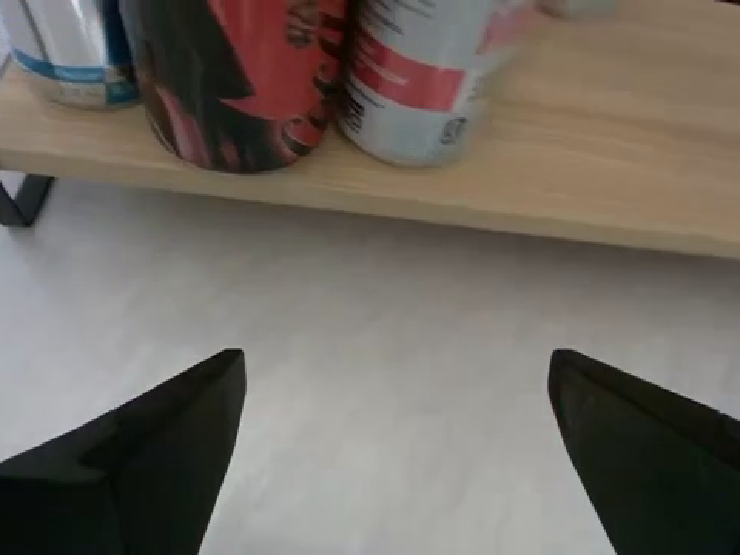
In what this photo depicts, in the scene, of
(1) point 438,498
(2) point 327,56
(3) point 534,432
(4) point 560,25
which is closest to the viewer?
(2) point 327,56

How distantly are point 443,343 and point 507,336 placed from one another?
3.0 cm

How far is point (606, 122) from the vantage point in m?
0.234

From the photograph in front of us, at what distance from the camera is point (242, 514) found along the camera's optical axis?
16.3 cm

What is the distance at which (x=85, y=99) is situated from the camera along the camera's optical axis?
0.561 feet

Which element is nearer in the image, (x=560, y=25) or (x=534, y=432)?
(x=534, y=432)

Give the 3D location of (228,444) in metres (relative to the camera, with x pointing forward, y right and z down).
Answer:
(0.094, -0.027, 0.032)

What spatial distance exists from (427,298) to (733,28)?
0.868 ft

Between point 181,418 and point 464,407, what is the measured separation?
0.472 ft

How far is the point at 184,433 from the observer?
0.245ft

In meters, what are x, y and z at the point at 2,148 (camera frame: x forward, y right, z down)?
(0.161, -0.124, -0.043)

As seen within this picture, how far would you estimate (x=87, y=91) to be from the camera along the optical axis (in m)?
0.169

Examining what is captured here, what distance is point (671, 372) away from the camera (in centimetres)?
22.7

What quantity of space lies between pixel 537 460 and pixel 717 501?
13.7cm

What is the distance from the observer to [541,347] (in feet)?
0.721

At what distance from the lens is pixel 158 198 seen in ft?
0.715

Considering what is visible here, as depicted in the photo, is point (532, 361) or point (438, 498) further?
point (532, 361)
